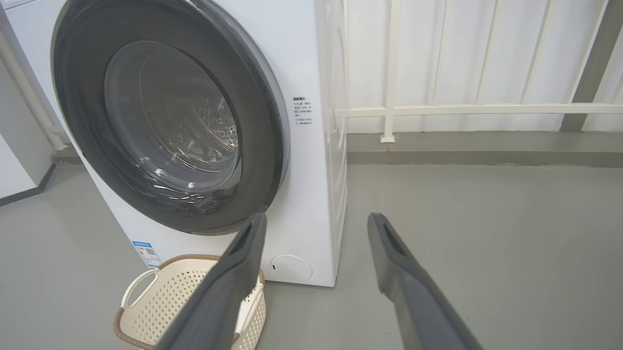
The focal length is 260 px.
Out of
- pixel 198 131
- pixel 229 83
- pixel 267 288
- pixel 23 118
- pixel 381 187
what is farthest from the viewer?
pixel 23 118

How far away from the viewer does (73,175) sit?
144.2 cm

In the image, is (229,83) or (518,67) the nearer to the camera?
(229,83)

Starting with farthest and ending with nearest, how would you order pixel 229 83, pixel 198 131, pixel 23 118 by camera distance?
pixel 23 118 > pixel 198 131 > pixel 229 83

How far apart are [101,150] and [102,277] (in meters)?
0.47

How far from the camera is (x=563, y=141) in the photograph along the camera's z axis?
111.1 cm

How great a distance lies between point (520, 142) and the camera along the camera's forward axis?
115.1 centimetres

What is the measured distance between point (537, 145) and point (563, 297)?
80.6cm

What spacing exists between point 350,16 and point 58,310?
53.55 inches

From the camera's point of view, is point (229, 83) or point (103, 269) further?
point (103, 269)

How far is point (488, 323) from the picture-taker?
0.52m

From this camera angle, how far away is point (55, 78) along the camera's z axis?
1.447 ft

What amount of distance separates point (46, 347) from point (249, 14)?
2.838 feet

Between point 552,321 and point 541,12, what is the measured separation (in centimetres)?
108.0

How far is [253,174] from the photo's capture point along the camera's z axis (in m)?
0.45

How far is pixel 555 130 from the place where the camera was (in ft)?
3.94

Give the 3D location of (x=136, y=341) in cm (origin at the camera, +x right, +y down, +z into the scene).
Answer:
(-33.3, 31.7, 46.5)

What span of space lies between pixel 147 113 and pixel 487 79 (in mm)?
1259

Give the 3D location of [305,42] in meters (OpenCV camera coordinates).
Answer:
(-0.009, -0.187, 0.361)

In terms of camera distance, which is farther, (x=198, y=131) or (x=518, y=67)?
(x=518, y=67)

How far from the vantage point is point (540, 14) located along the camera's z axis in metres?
0.94

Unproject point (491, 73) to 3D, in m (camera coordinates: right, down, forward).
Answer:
(0.756, -0.429, 1.074)

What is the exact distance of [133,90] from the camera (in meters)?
0.50
